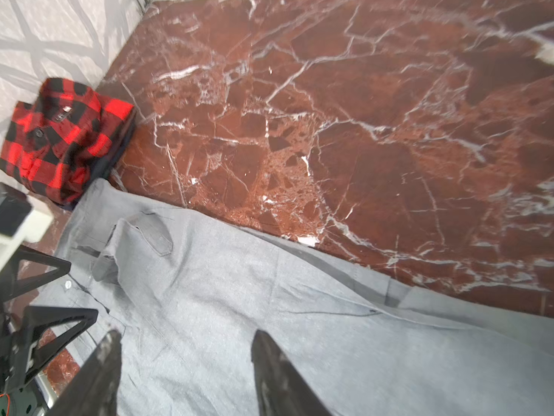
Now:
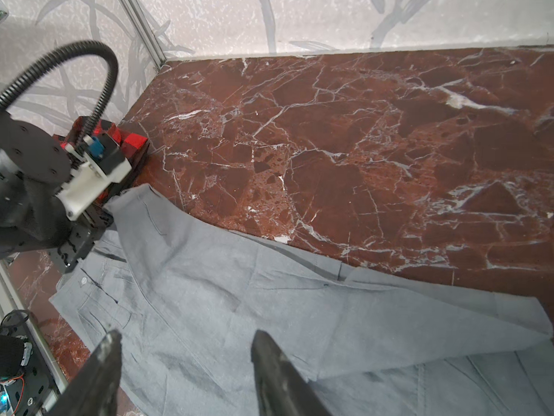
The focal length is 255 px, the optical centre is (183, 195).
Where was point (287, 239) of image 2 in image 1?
[314, 240]
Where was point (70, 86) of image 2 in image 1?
[32, 37]
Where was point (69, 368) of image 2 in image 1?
[58, 384]
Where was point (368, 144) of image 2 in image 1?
[422, 115]
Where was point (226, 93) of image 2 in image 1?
[230, 43]
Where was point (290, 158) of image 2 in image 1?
[316, 132]
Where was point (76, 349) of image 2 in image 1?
[65, 362]
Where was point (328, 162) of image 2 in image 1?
[367, 139]
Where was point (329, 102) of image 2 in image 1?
[368, 55]
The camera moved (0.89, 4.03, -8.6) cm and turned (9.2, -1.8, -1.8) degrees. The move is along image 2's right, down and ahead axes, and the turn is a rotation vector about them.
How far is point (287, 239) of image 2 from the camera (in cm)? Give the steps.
Same point in image 1: (314, 240)
Lens distortion: small
Corrected for the turn = (314, 240) rotated by (-9.2, 1.8, 1.8) degrees = (328, 290)
Disparity in y = 290 - 239 = 51 px
Pixels from centre = 290 - 195 = 95 px
Depth = (focal length * move down - pixels from centre * move ahead) / disparity = (255 * 4.03 - 95 * (-8.6)) / 51 = (1027.65 - (-817)) / 51 = 1844.65 / 51 = 36.2 cm
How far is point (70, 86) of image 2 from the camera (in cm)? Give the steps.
Same point in image 1: (32, 37)
Lens distortion: small, but non-square pixels can throw off triangulation
Depth ~ 69.4 cm
